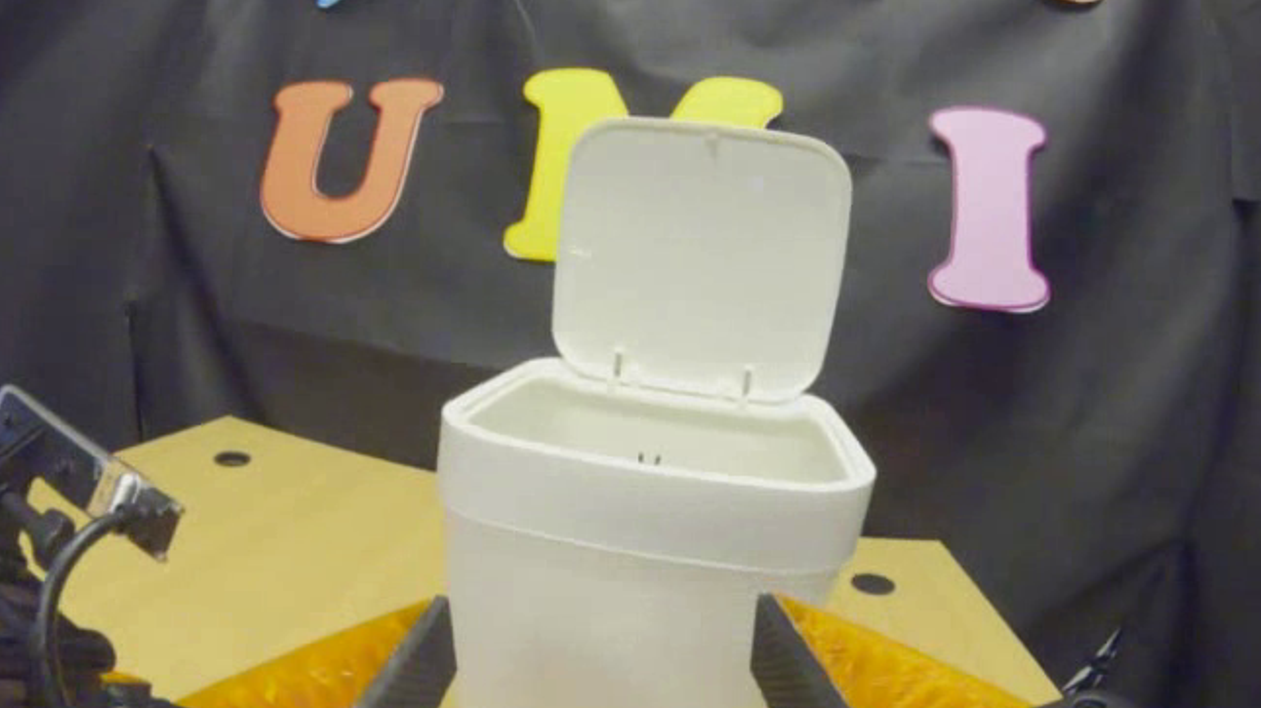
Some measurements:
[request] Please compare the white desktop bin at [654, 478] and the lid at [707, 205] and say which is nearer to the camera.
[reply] The white desktop bin.
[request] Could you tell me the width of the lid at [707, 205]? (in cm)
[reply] Roughly 19.3 centimeters.
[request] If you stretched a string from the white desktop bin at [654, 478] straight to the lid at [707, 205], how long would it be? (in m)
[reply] Roughly 0.234 meters.
